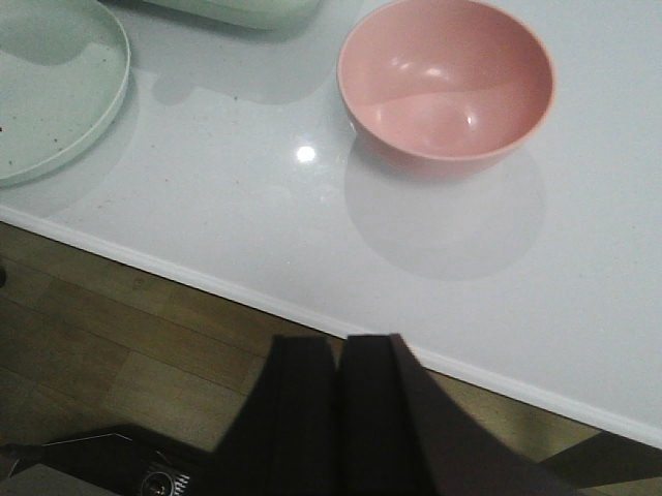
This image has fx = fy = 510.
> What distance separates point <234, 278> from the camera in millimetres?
The camera is 321 mm from point <234, 278>.
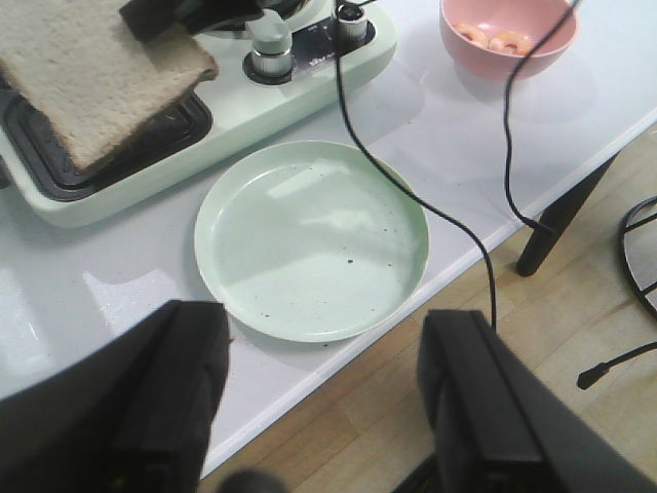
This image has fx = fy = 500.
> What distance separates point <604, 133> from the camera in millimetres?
The camera is 498 mm from point <604, 133>.
